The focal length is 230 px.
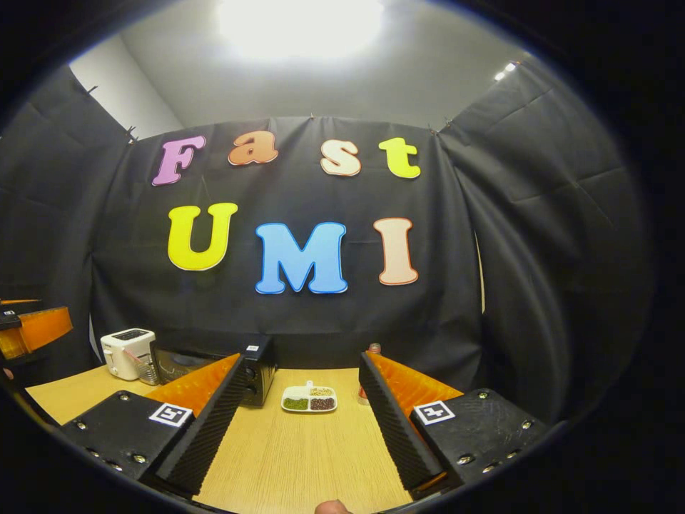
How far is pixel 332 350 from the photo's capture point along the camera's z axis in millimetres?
789

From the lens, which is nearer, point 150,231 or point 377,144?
point 150,231

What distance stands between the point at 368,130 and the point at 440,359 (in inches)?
50.24

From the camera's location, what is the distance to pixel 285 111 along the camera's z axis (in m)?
2.129

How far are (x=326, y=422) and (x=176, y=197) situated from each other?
1108 millimetres

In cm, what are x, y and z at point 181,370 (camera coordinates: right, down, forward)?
(-41.6, 35.3, 42.9)

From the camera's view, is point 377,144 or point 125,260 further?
point 377,144

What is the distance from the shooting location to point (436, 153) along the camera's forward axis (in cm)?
103.3

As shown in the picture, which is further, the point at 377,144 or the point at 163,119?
the point at 163,119

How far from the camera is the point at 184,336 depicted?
54.3 centimetres

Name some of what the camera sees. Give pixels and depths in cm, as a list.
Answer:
- oven (256, 373): 46.0 cm

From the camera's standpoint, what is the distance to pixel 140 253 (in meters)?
0.705

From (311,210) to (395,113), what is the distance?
7.899 feet

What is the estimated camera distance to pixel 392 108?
218.7cm

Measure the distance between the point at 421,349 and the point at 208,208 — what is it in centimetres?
110.5

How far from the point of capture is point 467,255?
2.930ft

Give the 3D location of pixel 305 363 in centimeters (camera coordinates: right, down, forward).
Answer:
(-12.5, 44.9, 76.4)

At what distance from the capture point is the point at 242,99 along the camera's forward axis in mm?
1828
